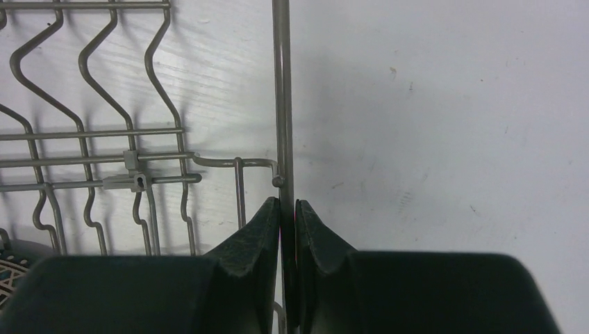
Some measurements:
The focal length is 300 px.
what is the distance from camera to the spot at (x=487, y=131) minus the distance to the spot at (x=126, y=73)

Looks like 3.3cm.

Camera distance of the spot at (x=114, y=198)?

Roughly 19.4cm.

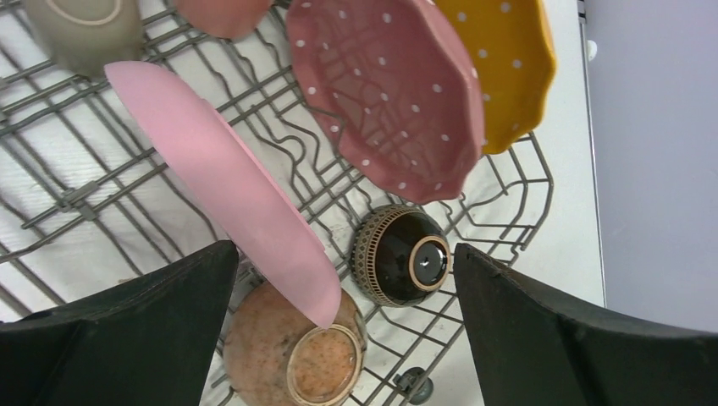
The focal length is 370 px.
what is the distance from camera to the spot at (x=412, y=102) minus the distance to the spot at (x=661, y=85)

Looks like -33.6cm.

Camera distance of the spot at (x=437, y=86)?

Roughly 24.0cm.

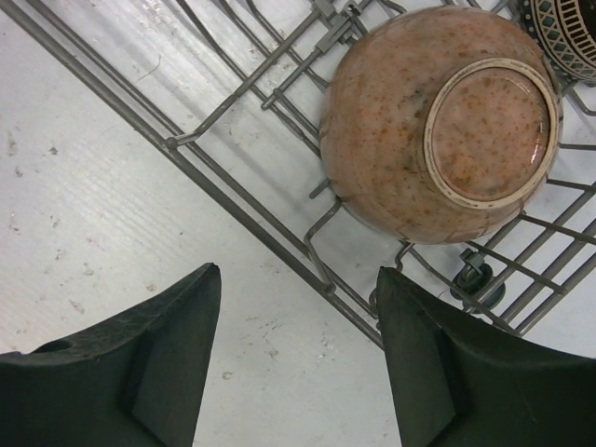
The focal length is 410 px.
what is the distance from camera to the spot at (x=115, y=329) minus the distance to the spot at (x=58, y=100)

Looks like -13.1cm.

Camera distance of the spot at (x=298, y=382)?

Roughly 28.1cm.

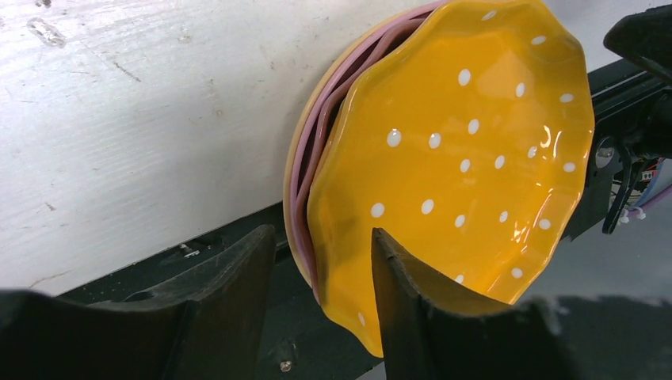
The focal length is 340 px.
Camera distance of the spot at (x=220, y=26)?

Roughly 16.1cm.

